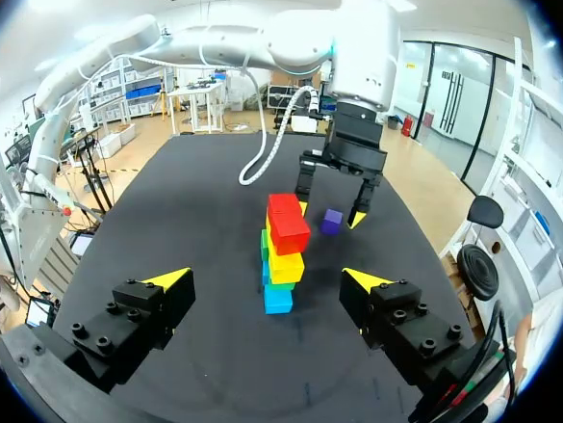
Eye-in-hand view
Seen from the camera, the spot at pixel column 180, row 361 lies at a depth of 6.5 inches.
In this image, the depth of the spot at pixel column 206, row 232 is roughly 12.8 inches.
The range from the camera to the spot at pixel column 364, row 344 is 8.0 inches.
